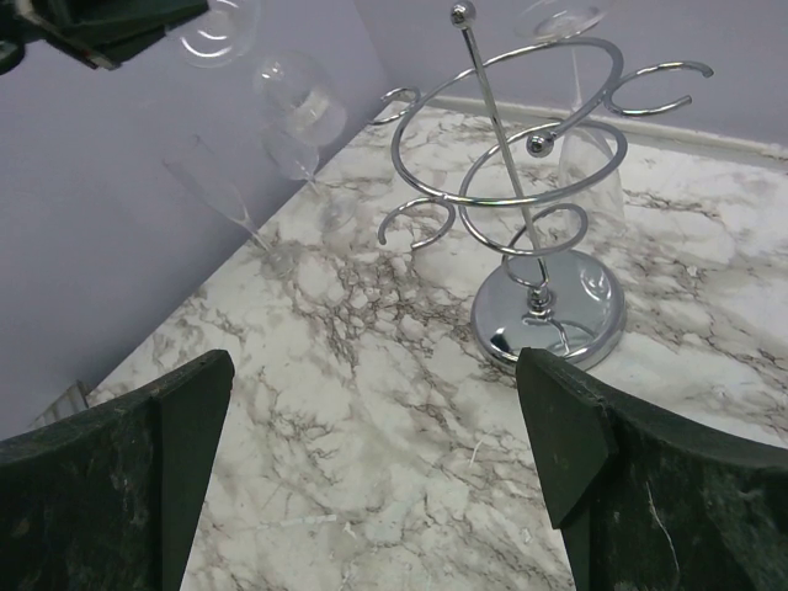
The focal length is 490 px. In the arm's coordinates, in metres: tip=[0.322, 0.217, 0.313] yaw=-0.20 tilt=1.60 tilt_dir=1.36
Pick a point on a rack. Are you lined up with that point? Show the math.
Rack: pixel (517, 185)
Where the gripper would land if lowered vertically: (542, 566)
Error right in the image ~ 0.058 m, after correcting for the viewing angle (in raw pixels, the point is left of the landing spot)
Error up in the image ~ 0.203 m
Image right, in the arm's axes = (cos(yaw), sin(yaw)) = (cos(-0.20), sin(-0.20)) = (0.980, -0.199)
Image up, in the arm's axes = (-sin(yaw), cos(yaw)) = (0.199, 0.980)
Move = error right * image right + error up * image up = 0.058 * (0.980, -0.199) + 0.203 * (0.199, 0.980) = (0.097, 0.187) m
Goal = tip + move = (0.322, 0.217) + (0.097, 0.187) = (0.419, 0.404) m
Length of the move = sqrt(0.097**2 + 0.187**2) = 0.211 m
Lined up (within 0.02 m)? 0.211 >= 0.02, so no
